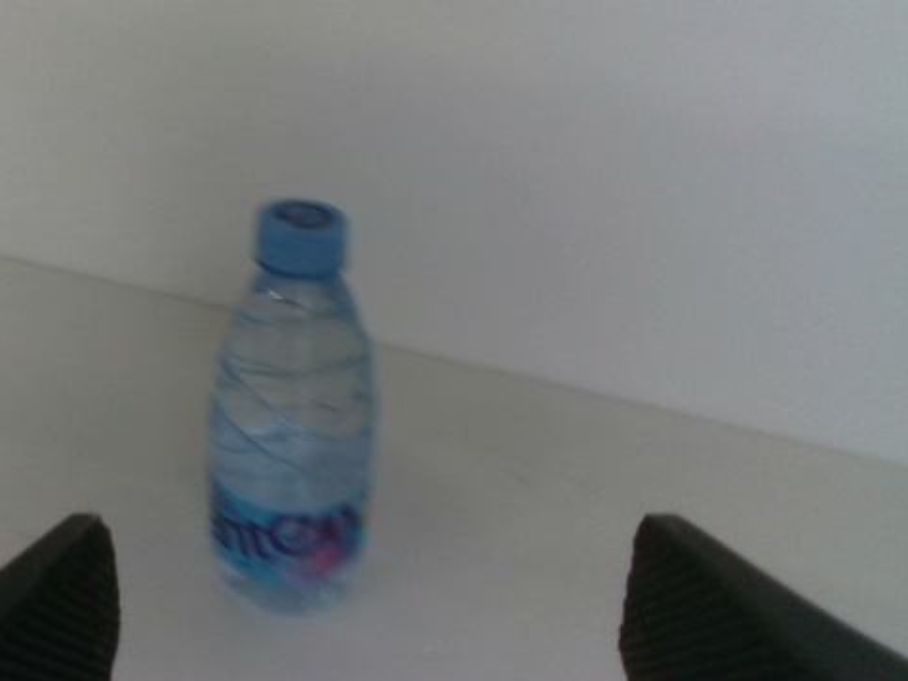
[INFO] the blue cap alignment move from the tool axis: Left 17 mm and up 7 mm.
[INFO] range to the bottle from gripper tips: 193 mm.
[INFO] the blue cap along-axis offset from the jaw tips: 185 mm.
